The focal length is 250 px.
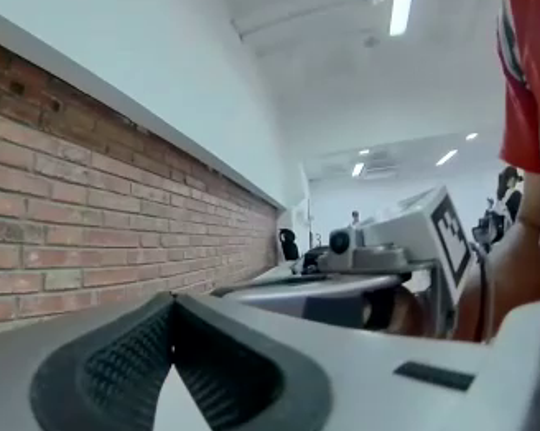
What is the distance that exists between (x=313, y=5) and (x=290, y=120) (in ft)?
5.93

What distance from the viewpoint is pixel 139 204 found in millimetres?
804

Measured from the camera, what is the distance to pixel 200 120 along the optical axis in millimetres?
1024

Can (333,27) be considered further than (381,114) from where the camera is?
No

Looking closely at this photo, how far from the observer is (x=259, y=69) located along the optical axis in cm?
261.0

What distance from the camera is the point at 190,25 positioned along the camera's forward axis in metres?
1.00

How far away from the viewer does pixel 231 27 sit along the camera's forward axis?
175.3 cm

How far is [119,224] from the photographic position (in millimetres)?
702

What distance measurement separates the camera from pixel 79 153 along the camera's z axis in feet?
1.77

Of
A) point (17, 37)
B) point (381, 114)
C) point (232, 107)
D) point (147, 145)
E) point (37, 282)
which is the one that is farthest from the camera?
point (381, 114)

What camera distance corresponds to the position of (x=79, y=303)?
542mm

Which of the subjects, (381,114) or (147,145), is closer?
(147,145)

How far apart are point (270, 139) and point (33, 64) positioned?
7.891 feet

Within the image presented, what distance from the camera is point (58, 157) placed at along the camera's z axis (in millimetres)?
468

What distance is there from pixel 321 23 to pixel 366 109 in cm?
133.2

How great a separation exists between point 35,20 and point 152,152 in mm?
649

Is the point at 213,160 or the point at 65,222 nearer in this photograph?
the point at 65,222

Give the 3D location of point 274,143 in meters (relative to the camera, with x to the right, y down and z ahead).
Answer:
(0.070, -0.789, 2.791)

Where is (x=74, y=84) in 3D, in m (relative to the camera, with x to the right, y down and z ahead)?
(-0.494, -0.347, 0.457)

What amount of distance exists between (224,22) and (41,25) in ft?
5.71

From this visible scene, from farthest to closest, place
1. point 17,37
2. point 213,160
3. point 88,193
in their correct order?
point 213,160 → point 88,193 → point 17,37

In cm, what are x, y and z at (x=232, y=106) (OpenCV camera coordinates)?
(-20.8, -70.6, 152.2)

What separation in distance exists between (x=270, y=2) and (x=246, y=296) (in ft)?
9.16
